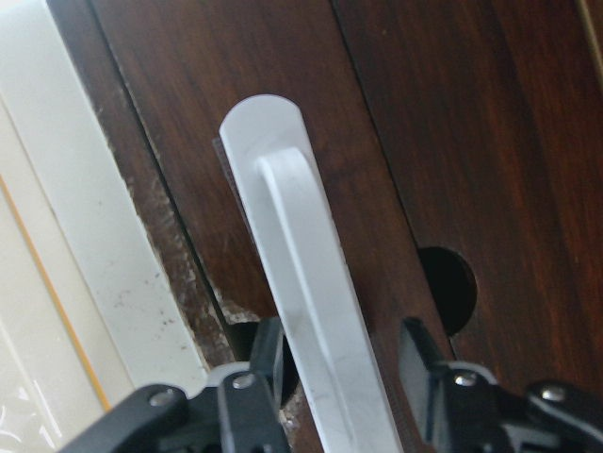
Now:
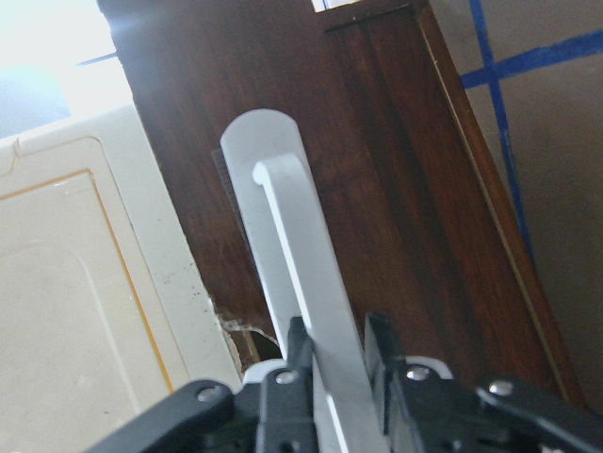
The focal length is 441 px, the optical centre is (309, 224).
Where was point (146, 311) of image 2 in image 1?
[87, 350]
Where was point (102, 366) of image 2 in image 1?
[23, 433]
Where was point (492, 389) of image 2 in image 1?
on the gripper
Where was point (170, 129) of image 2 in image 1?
[108, 46]
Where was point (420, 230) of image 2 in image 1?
[520, 219]
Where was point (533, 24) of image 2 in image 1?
out of view
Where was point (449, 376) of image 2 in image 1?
on the gripper
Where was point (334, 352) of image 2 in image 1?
moved
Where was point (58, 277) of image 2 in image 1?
out of view
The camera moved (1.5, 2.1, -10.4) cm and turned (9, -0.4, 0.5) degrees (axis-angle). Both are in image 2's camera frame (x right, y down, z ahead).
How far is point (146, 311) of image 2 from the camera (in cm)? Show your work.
Match in image 1: (87, 350)
Lens distortion: small
With the camera's turn undone = (87, 350) rotated by (-9, 0.4, -0.5) degrees = (79, 431)
Disparity in y = 431 - 311 = 120 px
Pixels from centre = 431 - 224 = 207 px
Depth = (focal length * move down - pixels from centre * move ahead) / disparity = (441 * 2.1 - 207 * (-10.4)) / 120 = (926.1 - (-2152.8)) / 120 = 3078.9 / 120 = 25.7 cm
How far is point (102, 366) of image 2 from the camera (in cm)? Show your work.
Match in image 1: (23, 433)
Lens distortion: small
With the camera's turn undone = (23, 433) rotated by (-9, 0.4, -0.5) degrees = (3, 527)
Disparity in y = 527 - 366 = 161 px
Pixels from centre = 527 - 224 = 303 px
Depth = (focal length * move down - pixels from centre * move ahead) / disparity = (441 * 2.1 - 303 * (-10.4)) / 161 = (926.1 - (-3151.2)) / 161 = 4077.3 / 161 = 25.3 cm
